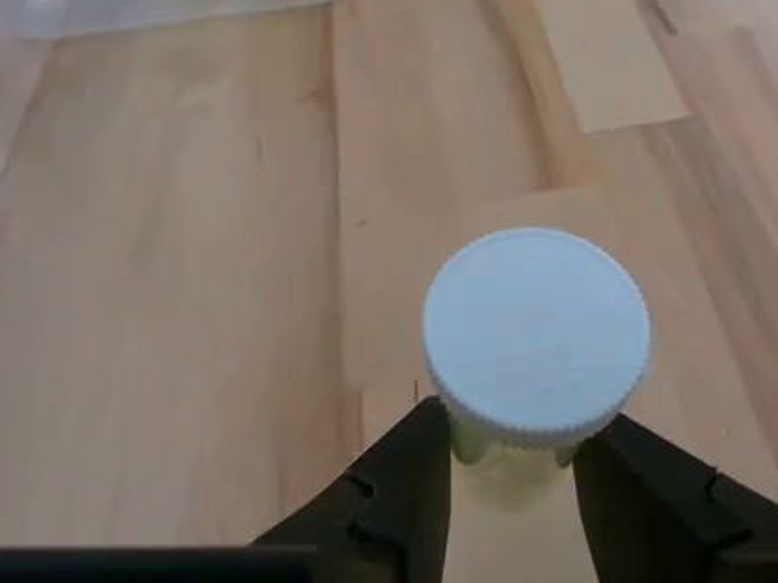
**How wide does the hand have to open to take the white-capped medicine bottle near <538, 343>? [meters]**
About 0.026 meters across.

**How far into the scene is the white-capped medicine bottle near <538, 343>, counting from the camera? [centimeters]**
Roughly 6.8 centimeters.

